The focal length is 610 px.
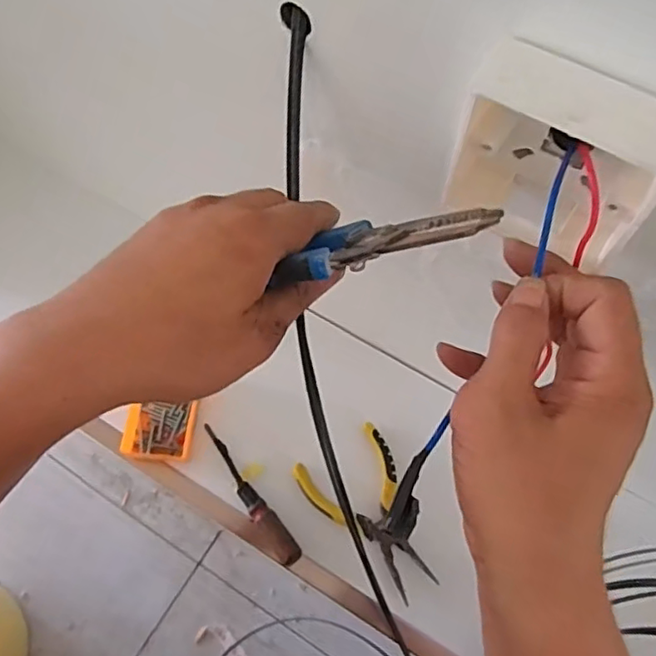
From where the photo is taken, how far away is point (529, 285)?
0.266 m

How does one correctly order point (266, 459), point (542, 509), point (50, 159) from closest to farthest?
point (542, 509) < point (266, 459) < point (50, 159)

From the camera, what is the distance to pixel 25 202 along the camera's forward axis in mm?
847

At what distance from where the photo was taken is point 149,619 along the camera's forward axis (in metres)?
0.704

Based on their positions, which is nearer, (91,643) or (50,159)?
(91,643)

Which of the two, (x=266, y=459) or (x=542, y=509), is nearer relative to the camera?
(x=542, y=509)

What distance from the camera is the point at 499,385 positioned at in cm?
24.0

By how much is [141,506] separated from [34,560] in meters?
0.138

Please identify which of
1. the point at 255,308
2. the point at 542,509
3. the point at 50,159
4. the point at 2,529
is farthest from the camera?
the point at 50,159

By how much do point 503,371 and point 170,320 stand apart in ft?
0.438

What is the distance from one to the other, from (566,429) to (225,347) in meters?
0.139

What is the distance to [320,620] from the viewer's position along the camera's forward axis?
69.8 centimetres

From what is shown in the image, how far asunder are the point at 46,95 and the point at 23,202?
0.493 ft

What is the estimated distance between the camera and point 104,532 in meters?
0.742

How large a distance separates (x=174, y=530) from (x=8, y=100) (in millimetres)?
582

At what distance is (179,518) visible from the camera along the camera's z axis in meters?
0.756

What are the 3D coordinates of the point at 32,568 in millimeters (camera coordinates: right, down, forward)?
(-356, 290, 734)

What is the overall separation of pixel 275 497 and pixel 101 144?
22.64 inches

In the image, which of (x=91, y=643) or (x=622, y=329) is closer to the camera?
(x=622, y=329)

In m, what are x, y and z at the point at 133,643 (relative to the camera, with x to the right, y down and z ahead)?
(-0.221, 0.360, 0.693)

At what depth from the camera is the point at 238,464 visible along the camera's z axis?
58.7 centimetres

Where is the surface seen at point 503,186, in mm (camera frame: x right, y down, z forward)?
(92, -74, 321)

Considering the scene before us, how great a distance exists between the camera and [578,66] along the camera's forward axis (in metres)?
0.247
